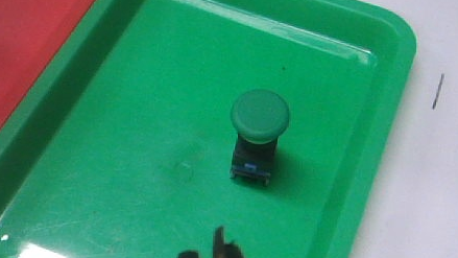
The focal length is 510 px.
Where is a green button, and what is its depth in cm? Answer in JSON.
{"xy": [259, 114], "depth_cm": 32.8}
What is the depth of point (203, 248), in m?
0.36
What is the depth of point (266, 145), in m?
0.34
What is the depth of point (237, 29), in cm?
46.0
